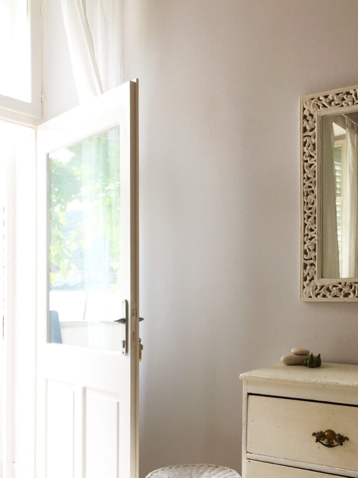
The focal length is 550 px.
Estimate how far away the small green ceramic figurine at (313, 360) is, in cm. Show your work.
Opposite edges: (303, 363), (321, 363)
Physical size ≈ 6.2 cm
Size in the image = 321 - 303 = 18 px
Distance = focal length * physical size / size in the image = 550 * 6.2 / 18 = 189.4 cm
